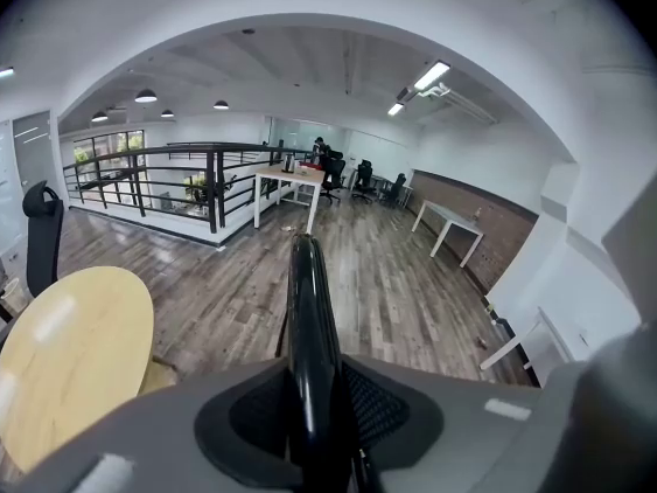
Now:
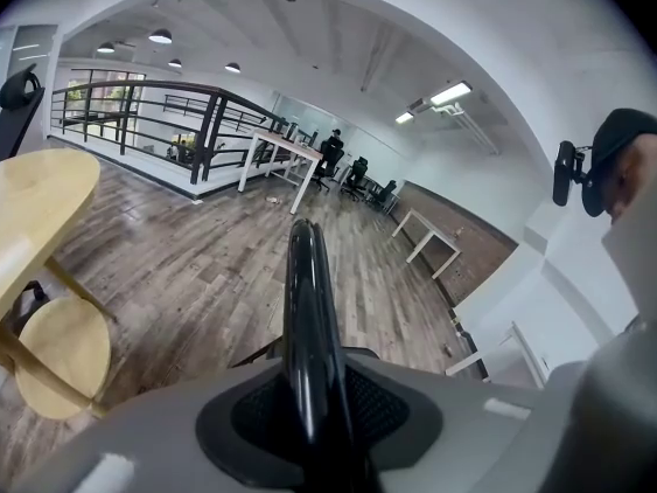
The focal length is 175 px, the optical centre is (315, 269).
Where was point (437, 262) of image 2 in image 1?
[462, 249]
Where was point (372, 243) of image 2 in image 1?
[392, 246]
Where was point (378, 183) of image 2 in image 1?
[388, 180]
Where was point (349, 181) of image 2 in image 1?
[358, 186]
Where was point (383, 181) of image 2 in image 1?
[392, 176]
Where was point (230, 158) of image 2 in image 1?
[240, 200]
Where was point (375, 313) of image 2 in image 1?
[400, 321]
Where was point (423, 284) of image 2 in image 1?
[450, 277]
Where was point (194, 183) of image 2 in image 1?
[214, 232]
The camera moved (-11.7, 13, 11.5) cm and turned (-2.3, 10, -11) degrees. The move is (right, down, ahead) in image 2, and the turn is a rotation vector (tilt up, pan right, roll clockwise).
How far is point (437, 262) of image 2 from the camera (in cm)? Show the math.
Same point in image 1: (462, 249)
Lens distortion: too large to triangulate
Estimated depth ≈ 306.7 cm
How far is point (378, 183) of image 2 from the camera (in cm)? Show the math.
Same point in image 1: (388, 180)
Lens distortion: too large to triangulate
Estimated depth ≈ 536.3 cm
